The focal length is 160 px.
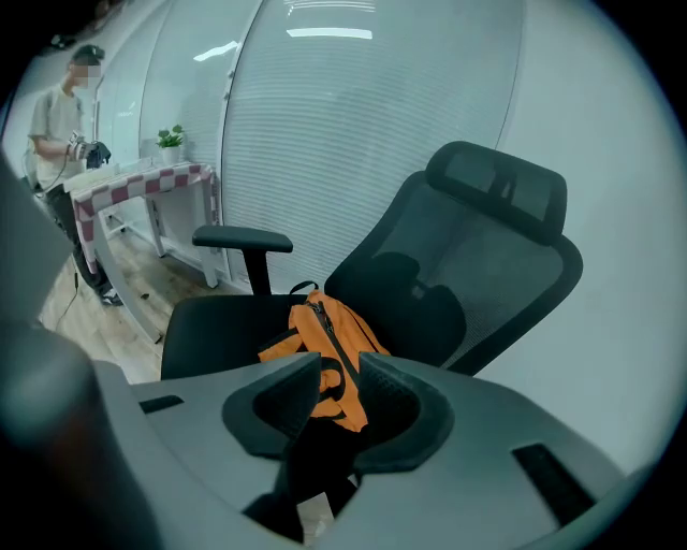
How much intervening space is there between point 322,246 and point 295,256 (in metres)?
0.16

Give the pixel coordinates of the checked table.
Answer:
(139, 183)

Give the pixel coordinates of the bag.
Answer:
(322, 344)

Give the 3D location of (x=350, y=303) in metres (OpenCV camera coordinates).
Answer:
(0.026, 0.098, 0.482)

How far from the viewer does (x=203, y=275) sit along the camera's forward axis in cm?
98.8

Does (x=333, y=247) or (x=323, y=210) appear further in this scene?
(x=333, y=247)

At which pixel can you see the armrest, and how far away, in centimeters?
(240, 240), 35.1 centimeters

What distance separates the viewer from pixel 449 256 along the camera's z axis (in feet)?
1.15

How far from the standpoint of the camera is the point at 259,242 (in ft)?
1.24

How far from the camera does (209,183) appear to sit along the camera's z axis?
595 millimetres

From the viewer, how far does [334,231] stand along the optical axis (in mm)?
704

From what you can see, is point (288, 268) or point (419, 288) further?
point (288, 268)

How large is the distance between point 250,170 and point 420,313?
85.6cm

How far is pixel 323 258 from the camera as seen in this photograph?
0.79 m

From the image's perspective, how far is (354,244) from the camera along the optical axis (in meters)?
0.72

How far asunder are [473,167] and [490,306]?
35.9 cm

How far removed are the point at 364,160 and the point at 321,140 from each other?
0.18 m

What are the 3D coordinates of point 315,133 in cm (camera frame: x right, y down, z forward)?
(-10.1, -52.3, 50.3)

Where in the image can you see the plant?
(171, 138)

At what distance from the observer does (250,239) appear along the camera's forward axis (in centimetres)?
37.1

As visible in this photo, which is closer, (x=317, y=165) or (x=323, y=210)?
(x=317, y=165)
